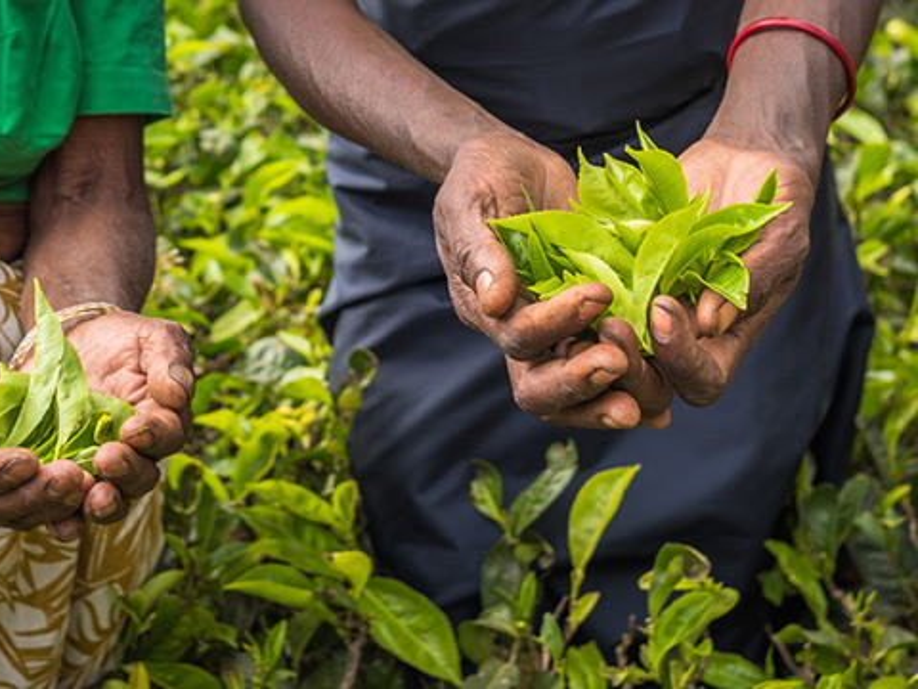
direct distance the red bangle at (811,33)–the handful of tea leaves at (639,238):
24.4 cm.
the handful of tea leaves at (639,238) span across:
14.2 cm.
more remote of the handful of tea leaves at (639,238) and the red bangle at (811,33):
The red bangle.
